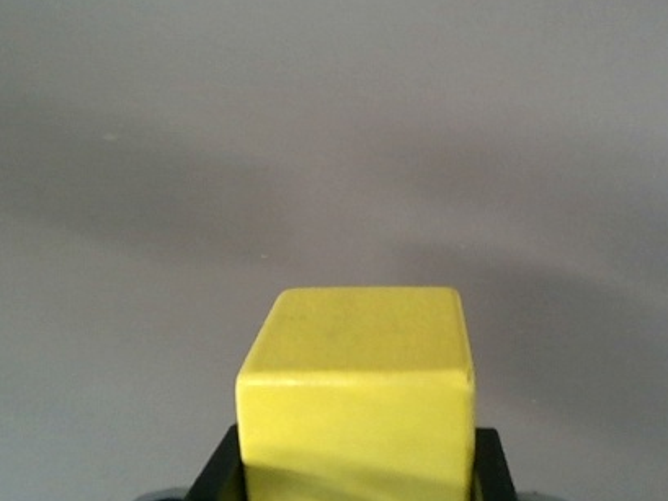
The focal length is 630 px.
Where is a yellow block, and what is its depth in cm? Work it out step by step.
Position in the image: (356, 377)
Edge pixels: (241, 427), (474, 424)
Span in the image = √((474 − 241)² + (427 − 424)²) = 233 px
Real span ≈ 5.0 cm
Depth = focal length × real span / span in the image = 630 × 5.0 / 233 = 13.5 cm
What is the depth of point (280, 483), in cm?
13.6
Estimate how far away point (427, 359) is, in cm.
14.0
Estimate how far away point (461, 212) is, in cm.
30.0
